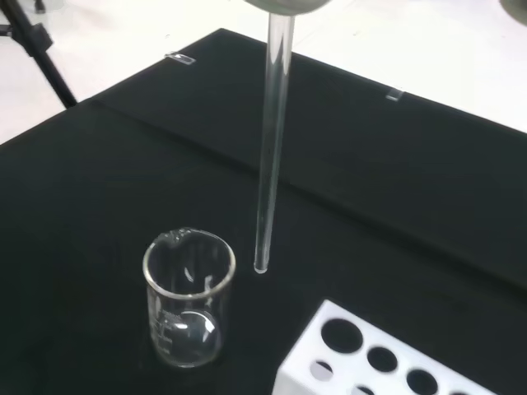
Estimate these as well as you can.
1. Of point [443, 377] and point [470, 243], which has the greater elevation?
point [443, 377]
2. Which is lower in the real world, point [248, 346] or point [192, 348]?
point [248, 346]
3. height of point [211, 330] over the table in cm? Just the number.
4.4
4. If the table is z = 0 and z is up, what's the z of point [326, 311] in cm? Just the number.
8.4
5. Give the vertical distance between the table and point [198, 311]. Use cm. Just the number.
7.7
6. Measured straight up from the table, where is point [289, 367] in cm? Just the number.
8.6
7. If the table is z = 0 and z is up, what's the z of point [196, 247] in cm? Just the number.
8.6
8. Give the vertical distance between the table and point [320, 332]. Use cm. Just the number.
8.6
